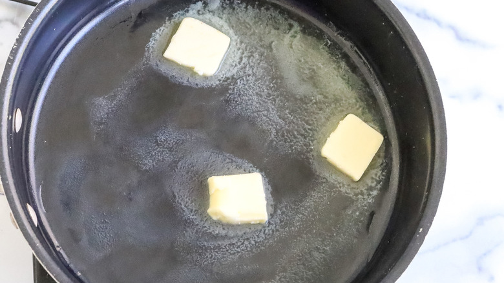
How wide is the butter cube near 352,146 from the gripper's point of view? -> Probably around 0.030 metres.
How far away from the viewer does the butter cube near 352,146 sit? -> 0.432 metres from the camera.
